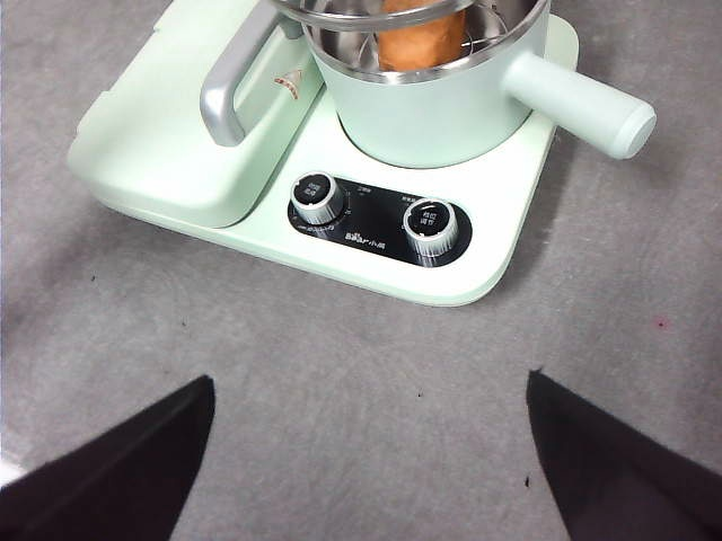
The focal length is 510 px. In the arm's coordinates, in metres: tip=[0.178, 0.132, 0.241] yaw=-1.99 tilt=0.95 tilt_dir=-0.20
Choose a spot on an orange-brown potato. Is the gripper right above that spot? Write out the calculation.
Orange-brown potato: at (424, 45)
Spot straight below the gripper: (476, 504)
Error right in the picture ≈ 0.009 m (measured in the arm's xy plane; from this camera angle, the point appears left of the landing spot)
Error up in the picture ≈ 0.240 m
Picture right, in the arm's axes = (cos(yaw), sin(yaw)) = (cos(-1.99), sin(-1.99)) = (-0.407, -0.913)
Picture up, in the arm's axes = (-sin(yaw), cos(yaw)) = (0.913, -0.407)
Move = error right · picture right + error up · picture up = 0.009 · (-0.407, -0.913) + 0.240 · (0.913, -0.407) = (0.215, -0.106) m
Target = tip + move = (0.178, 0.132) + (0.215, -0.106) = (0.393, 0.026) m
Length of the move = √(0.215² + (-0.106)²) = 0.240 m
Lined up (within 0.02 m)? 0.240 ≥ 0.02, so no
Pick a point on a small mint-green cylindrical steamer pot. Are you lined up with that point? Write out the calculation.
Small mint-green cylindrical steamer pot: at (442, 115)
Spot straight below the gripper: (476, 504)
Error right in the picture ≈ 0.014 m (measured in the arm's xy plane; from this camera angle, the point appears left of the landing spot)
Error up in the picture ≈ 0.205 m
Picture right, in the arm's axes = (cos(yaw), sin(yaw)) = (cos(-1.99), sin(-1.99)) = (-0.407, -0.913)
Picture up, in the arm's axes = (-sin(yaw), cos(yaw)) = (0.913, -0.407)
Move = error right · picture right + error up · picture up = 0.014 · (-0.407, -0.913) + 0.205 · (0.913, -0.407) = (0.181, -0.096) m
Target = tip + move = (0.178, 0.132) + (0.181, -0.096) = (0.359, 0.036) m
Length of the move = √(0.181² + (-0.096)²) = 0.205 m
Lined up (within 0.02 m)? 0.205 ≥ 0.02, so no
